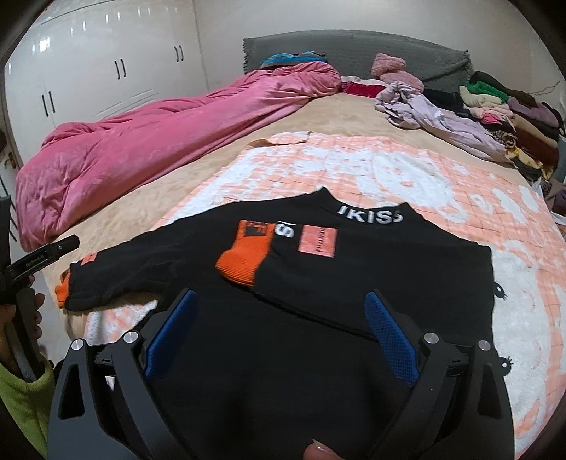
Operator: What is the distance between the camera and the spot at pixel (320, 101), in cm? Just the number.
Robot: 110
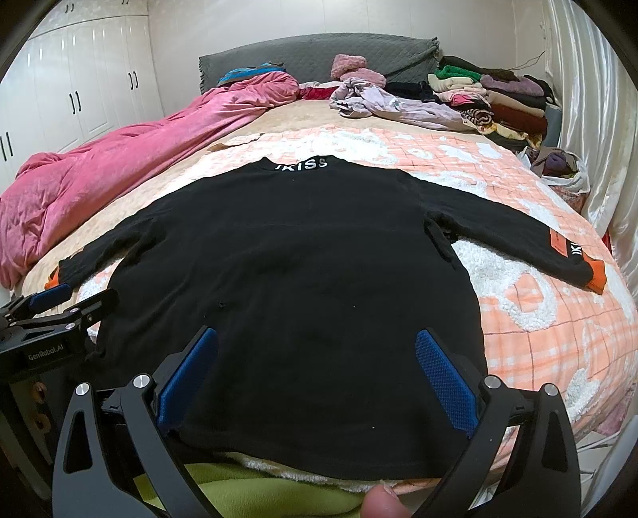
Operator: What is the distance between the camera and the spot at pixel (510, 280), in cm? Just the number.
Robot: 22
